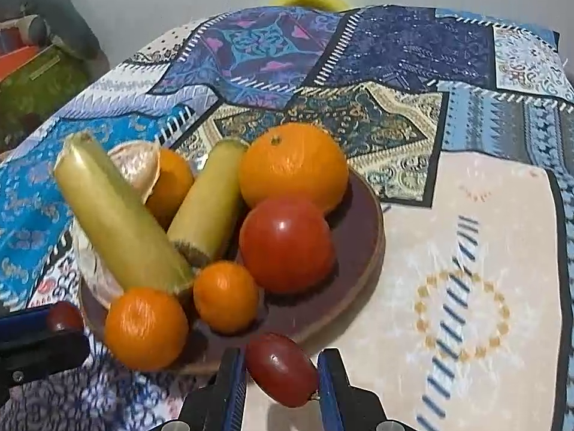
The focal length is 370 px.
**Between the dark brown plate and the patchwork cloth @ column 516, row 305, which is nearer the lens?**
the patchwork cloth

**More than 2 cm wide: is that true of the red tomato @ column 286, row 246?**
yes

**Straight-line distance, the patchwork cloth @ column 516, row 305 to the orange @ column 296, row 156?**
around 14.8 cm

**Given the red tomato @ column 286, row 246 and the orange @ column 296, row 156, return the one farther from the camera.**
the orange

